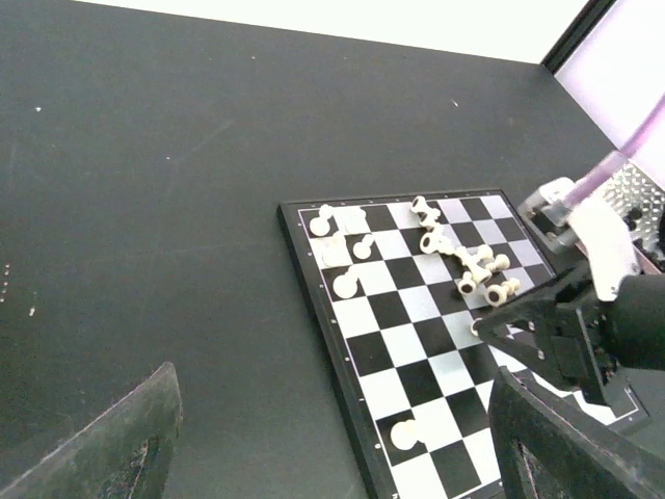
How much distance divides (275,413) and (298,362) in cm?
4.1

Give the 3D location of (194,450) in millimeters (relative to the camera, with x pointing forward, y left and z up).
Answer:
(257, 89, -126)

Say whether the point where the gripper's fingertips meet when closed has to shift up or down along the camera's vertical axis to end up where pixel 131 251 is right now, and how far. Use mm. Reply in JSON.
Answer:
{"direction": "up", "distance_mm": 34}

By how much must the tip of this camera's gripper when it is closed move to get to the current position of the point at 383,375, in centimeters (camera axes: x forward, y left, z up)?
(21.3, -3.7, -6.0)

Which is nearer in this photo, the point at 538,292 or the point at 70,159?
the point at 538,292

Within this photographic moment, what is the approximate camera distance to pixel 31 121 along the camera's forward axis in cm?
35.7

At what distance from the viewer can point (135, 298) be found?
11.77 inches

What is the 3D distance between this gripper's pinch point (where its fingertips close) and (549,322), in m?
0.21

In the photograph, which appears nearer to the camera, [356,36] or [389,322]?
[389,322]

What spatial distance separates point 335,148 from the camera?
0.46 metres

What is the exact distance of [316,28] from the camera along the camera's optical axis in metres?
0.63

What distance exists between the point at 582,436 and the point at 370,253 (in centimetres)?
30.4

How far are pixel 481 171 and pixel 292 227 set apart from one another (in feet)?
0.96

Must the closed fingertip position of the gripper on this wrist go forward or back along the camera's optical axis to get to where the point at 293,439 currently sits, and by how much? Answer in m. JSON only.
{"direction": "forward", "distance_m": 0.183}

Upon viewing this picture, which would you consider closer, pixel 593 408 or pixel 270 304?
pixel 270 304

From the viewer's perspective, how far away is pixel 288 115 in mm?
467

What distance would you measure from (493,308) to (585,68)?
2.198ft

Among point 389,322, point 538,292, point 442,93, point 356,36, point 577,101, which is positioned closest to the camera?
point 538,292

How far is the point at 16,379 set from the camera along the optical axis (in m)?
0.25

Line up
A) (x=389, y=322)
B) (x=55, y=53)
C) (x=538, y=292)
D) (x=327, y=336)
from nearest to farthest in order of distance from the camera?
(x=538, y=292), (x=327, y=336), (x=389, y=322), (x=55, y=53)

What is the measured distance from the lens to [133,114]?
39.7 centimetres

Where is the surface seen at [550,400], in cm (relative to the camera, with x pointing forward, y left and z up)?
(7.4, -4.0, -2.7)

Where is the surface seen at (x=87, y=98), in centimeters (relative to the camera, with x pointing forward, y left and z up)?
(39.1, 24.0, 15.0)

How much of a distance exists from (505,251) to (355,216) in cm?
16.9

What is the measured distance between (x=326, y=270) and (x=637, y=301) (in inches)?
8.38

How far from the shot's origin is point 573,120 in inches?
27.63

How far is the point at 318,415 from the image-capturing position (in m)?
0.29
